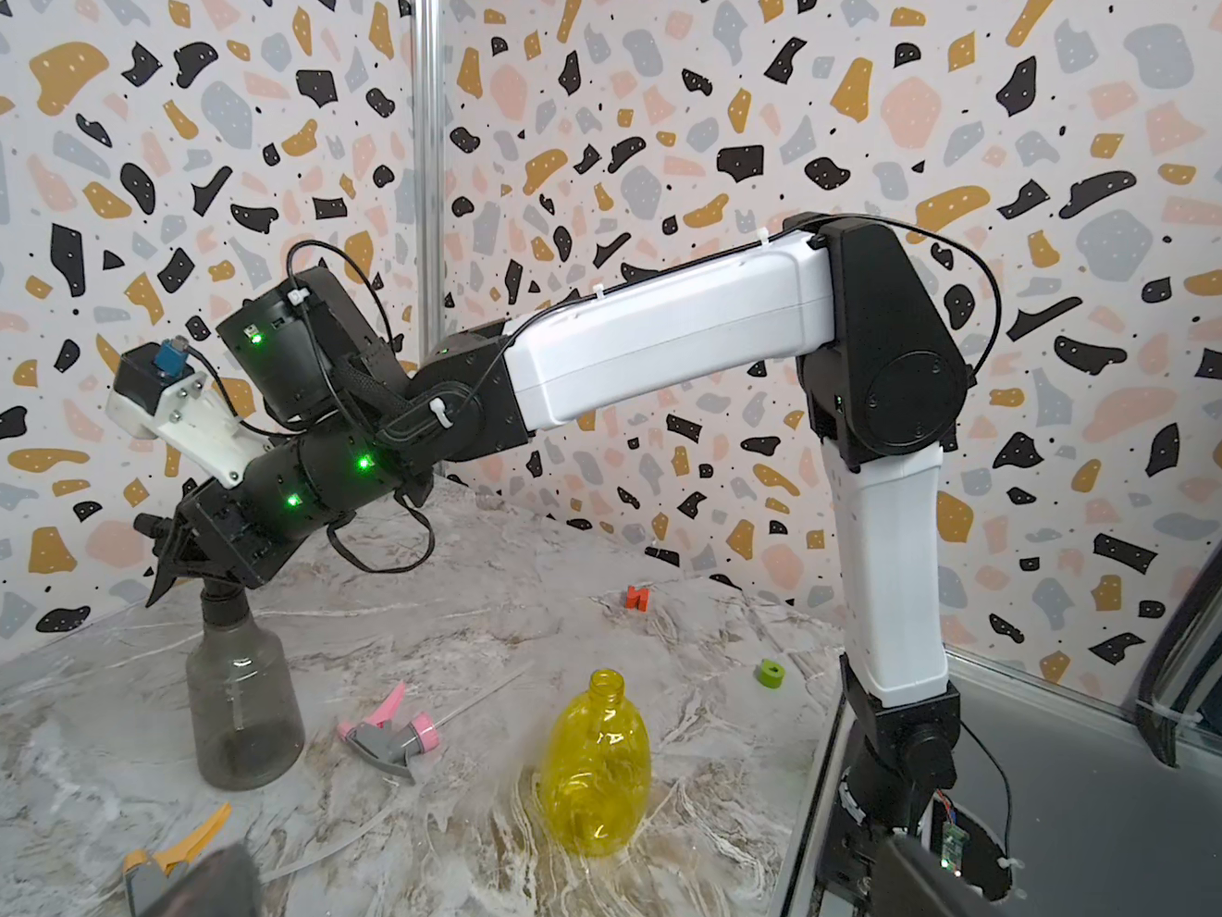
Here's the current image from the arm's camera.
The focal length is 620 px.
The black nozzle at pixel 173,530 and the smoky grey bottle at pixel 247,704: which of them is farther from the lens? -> I think the smoky grey bottle.
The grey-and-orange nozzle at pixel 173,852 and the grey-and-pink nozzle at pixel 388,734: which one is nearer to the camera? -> The grey-and-orange nozzle, by the look of it.
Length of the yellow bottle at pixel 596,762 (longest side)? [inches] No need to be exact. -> 5 inches.
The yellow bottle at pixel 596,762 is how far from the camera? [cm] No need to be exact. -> Maybe 47 centimeters.
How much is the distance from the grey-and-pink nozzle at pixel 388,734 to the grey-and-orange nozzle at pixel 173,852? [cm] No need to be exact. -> About 17 centimeters apart.
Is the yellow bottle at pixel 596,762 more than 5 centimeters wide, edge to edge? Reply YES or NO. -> YES.
